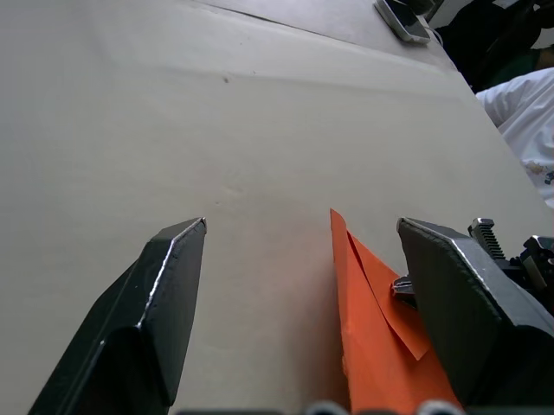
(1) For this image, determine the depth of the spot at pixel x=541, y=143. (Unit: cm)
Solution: approx. 72.6 centimeters
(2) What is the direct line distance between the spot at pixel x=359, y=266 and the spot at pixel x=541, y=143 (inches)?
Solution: approx. 30.3 inches
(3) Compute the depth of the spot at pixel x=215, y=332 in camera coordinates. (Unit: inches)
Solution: approx. 5.2 inches
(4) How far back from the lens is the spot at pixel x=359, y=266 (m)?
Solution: approx. 0.189 meters
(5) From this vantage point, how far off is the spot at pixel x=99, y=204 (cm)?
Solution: approx. 13.1 centimeters
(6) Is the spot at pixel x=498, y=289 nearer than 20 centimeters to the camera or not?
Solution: yes
